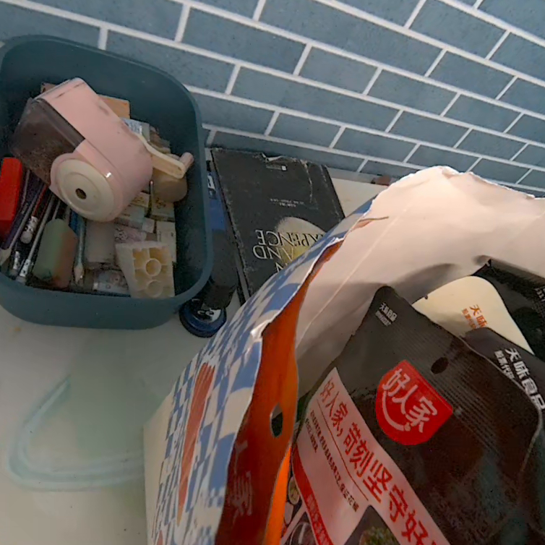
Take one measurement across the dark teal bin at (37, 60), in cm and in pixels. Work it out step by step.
Physical span ~ 23.9 cm
Edge pixels: (77, 326), (116, 55)
Span in the image = sqrt((116 - 77)**2 + (326 - 55)**2) = 274 px
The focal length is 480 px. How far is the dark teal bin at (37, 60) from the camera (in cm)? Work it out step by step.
Distance = focal length * physical span / span in the image = 480 * 23.9 / 274 = 41.9 cm
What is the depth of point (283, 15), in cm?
45.6
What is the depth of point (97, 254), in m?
0.382
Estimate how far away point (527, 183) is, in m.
0.812
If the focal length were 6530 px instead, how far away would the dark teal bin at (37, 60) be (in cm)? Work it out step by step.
Distance = focal length * physical span / span in the image = 6530 * 23.9 / 274 = 569.6 cm
